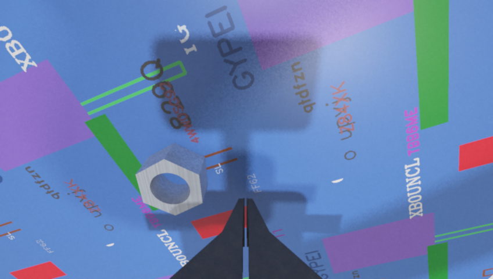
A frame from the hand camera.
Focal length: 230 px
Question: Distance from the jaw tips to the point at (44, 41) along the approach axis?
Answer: 10 millimeters.

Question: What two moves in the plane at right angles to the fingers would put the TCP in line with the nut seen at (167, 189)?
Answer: Left by 45 millimeters, up by 10 millimeters.

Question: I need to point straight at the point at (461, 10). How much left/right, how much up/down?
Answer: Right by 89 millimeters, up by 100 millimeters.

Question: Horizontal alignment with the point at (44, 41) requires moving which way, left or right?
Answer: Left.

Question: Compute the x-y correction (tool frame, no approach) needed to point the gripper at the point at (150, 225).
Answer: Left by 64 millimeters, down by 27 millimeters.

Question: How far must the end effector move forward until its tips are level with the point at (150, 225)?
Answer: 11 millimeters.

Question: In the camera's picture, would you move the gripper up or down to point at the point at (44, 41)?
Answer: Up.

